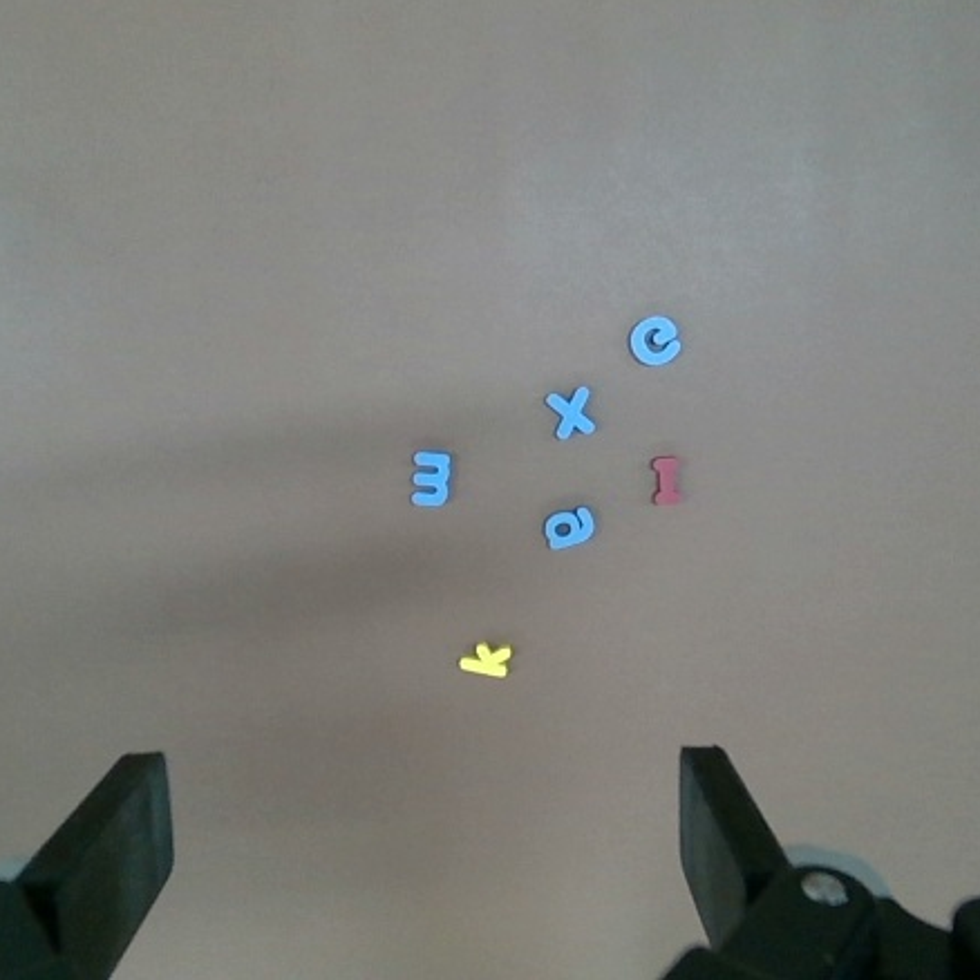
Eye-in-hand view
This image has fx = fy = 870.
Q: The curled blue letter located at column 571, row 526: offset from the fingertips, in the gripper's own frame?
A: Right 0.075 m, then down 0.044 m, then forward 0.425 m
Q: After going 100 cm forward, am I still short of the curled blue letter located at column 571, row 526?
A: Nope
